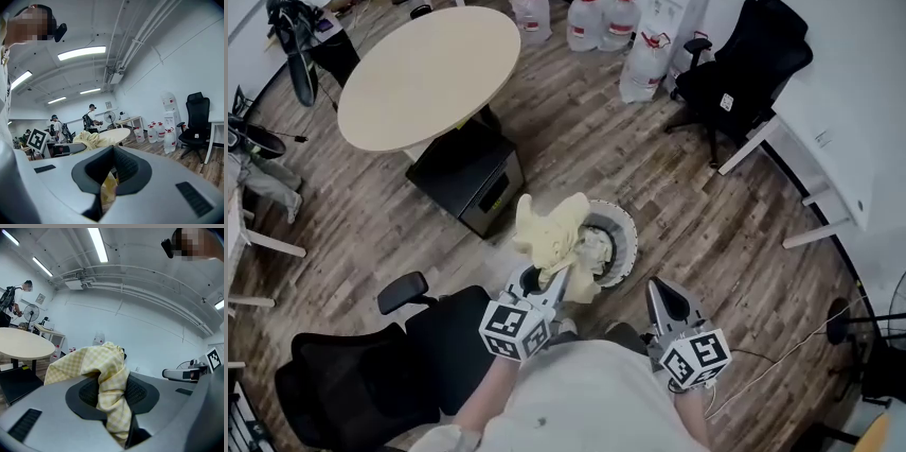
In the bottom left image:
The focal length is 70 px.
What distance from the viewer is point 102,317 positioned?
248.8 cm

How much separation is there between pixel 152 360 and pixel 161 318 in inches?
62.89

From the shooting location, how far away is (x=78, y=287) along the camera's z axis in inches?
99.17

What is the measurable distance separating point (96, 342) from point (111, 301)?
182.7 centimetres

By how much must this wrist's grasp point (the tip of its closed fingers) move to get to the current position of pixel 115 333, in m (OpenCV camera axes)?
(0.127, -0.278, 2.222)

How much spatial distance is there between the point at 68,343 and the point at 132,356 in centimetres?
267.6

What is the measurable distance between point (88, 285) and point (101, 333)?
87.69 inches

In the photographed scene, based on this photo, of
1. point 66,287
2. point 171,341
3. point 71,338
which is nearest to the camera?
point 171,341

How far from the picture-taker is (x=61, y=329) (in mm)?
2752

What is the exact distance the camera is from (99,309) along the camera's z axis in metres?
2.57

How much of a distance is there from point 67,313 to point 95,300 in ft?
5.16

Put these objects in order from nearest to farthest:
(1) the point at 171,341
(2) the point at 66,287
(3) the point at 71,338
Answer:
(1) the point at 171,341 < (3) the point at 71,338 < (2) the point at 66,287

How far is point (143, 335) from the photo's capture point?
219.6 centimetres

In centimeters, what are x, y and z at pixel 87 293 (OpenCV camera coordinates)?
(-124.6, -237.5, 282.1)

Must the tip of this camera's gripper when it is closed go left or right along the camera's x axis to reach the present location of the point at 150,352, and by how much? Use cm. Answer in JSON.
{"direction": "right", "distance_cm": 133.1}

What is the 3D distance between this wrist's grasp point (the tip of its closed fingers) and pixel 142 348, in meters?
2.30

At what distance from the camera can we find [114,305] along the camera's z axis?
250.1cm

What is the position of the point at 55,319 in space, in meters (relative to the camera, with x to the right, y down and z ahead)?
(-3.182, -1.144, 2.934)

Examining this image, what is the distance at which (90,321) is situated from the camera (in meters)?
2.55

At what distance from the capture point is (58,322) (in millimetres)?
2844

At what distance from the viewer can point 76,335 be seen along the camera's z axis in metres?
2.55

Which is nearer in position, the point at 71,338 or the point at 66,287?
the point at 71,338

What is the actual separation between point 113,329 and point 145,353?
140.3cm

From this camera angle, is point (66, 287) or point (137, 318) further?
point (66, 287)

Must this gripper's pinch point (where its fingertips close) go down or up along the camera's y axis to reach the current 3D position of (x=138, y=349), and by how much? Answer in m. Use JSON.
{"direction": "down", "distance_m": 0.284}

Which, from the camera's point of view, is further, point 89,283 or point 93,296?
point 93,296

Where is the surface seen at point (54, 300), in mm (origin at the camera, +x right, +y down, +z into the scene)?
(-3884, -2679, 3230)
